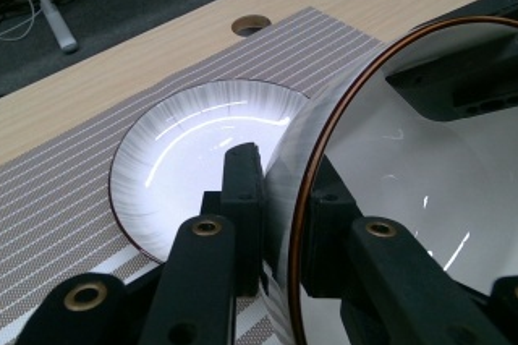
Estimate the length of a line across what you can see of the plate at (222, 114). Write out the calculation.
Actual span ~ 17.1 cm
Edge pixels: (118, 221), (266, 83)
Span in pixels = sqrt((266 - 118)**2 + (221 - 83)**2) = 202 px
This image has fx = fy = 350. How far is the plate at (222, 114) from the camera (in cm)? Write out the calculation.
Depth = focal length * actual span / span in pixels = 350 * 17.1 / 202 = 29.6 cm
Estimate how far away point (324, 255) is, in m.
0.07
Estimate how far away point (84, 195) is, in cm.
29.8
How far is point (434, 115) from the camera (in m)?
0.10
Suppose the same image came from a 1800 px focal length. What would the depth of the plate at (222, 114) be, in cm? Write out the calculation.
Depth = focal length * actual span / span in pixels = 1800 * 17.1 / 202 = 152.4 cm
